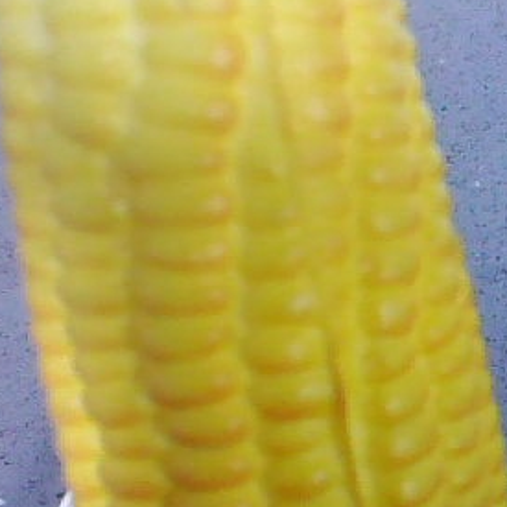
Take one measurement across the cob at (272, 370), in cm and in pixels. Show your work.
Real size ≈ 4.4 cm
Edges: (52, 415), (479, 329)
Apparent size = sqrt((479 - 52)^2 + (415 - 329)^2) = 436 px
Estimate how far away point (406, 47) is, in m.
0.089
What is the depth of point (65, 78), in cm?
7.9
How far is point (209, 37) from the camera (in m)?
0.078
